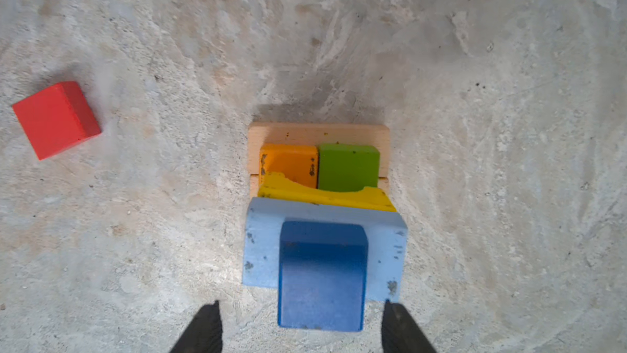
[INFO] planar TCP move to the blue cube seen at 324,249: 0.009 m to the right; 0.003 m up
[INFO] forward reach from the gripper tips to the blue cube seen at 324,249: 0.023 m
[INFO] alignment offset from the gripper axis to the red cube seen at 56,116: 0.126 m to the left; 0.008 m up
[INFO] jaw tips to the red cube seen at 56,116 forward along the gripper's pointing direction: 0.107 m
